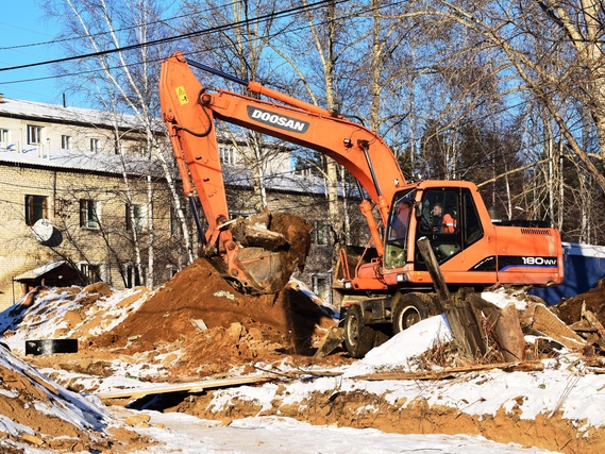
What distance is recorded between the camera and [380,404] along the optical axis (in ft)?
35.8

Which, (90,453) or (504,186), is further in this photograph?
(504,186)

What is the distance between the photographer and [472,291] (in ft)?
49.0

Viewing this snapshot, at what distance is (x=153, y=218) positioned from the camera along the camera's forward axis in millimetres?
34229

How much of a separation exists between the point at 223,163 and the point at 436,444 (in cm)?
2455

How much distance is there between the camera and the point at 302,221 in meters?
16.8

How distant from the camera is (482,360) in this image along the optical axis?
36.5 feet

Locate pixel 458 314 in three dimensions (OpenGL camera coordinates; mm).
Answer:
(1938, -1081, -11588)

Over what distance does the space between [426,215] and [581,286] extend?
12.0 m

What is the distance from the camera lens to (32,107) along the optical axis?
4788cm

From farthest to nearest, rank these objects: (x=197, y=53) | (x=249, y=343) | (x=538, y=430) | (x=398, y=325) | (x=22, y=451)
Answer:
(x=197, y=53), (x=249, y=343), (x=398, y=325), (x=538, y=430), (x=22, y=451)

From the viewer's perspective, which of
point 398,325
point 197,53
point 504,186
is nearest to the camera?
point 398,325

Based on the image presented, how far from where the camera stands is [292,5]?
25.8 m

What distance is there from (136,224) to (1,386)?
85.0 feet

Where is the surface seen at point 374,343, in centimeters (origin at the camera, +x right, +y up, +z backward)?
(125, -202, -1618)

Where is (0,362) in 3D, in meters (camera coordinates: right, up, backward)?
(-3.07, -1.37, -9.53)

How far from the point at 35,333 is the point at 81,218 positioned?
17.6 meters

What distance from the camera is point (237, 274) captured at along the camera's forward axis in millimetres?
14234

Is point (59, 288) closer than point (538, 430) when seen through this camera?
No

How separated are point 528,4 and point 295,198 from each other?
986 inches

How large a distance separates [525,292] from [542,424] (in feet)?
19.1

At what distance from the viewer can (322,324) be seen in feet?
70.7

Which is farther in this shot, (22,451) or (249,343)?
(249,343)
